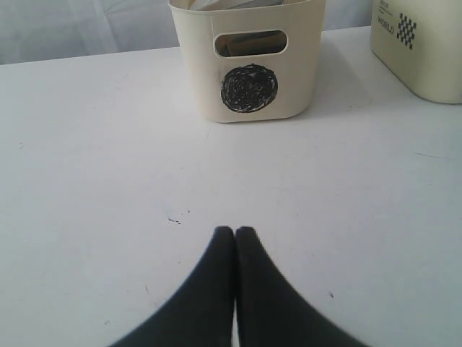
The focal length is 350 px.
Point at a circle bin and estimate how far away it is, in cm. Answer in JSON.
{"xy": [250, 58], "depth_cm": 35.2}
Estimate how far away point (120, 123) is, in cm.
45.6
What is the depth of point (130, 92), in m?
0.534
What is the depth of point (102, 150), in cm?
40.6
